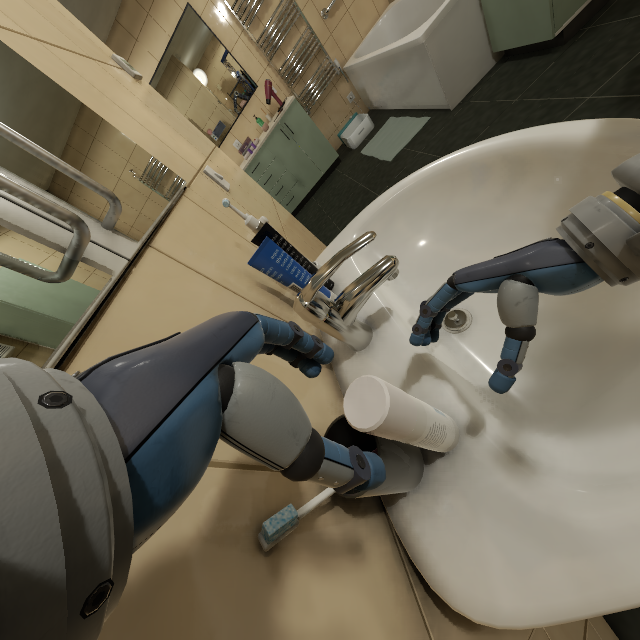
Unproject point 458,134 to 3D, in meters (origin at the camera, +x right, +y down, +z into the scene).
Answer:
(1.012, -1.356, 1.773)

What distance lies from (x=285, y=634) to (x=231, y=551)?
5.7 centimetres

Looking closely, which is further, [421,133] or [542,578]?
[421,133]

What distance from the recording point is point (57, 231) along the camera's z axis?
21.5 centimetres

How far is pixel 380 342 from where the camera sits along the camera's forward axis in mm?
388

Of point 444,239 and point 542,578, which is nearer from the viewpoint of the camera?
point 542,578

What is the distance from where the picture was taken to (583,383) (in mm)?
279

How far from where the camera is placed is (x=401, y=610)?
218 mm

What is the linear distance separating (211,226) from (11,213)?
307mm

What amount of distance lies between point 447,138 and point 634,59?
2.885 feet

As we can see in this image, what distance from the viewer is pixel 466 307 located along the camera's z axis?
45.7 cm

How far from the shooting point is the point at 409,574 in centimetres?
25.2

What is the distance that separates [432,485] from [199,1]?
4067 millimetres

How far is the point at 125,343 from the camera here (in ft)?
0.655

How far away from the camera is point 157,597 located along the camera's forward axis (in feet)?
0.405

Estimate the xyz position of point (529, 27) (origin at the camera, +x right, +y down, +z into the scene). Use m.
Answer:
(1.269, -1.772, 1.470)

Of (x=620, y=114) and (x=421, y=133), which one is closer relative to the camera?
(x=620, y=114)

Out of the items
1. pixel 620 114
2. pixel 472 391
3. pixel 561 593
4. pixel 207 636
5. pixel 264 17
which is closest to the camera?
pixel 207 636

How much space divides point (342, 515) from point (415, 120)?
9.862ft

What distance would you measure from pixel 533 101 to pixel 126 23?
3.587 metres

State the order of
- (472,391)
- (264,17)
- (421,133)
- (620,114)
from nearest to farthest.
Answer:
(472,391) < (620,114) < (421,133) < (264,17)

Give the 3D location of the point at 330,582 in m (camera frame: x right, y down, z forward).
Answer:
(0.008, 0.205, 0.190)

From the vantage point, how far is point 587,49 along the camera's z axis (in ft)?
4.392
